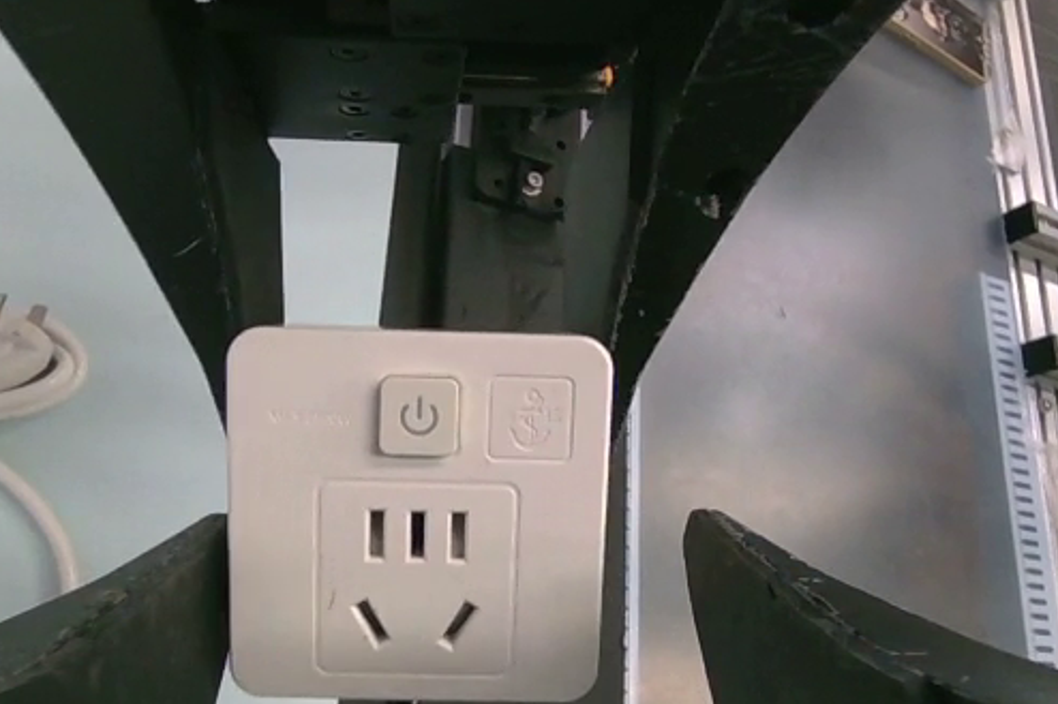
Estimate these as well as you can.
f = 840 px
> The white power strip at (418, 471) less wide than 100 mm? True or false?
True.
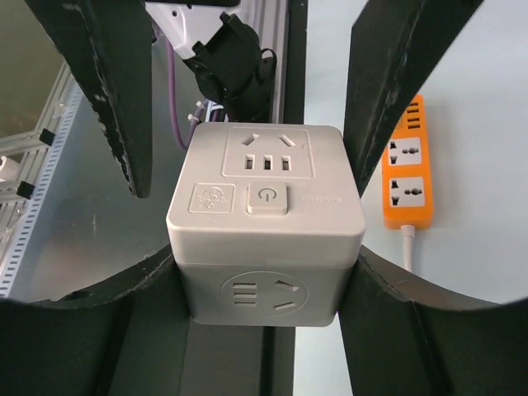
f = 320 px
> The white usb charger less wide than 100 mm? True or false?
True.
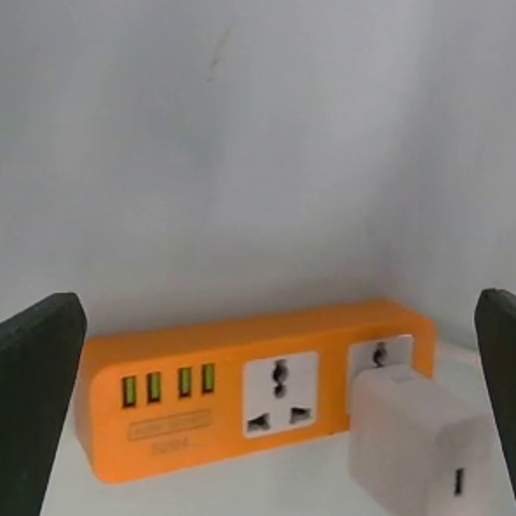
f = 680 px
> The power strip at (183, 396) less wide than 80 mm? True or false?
True.
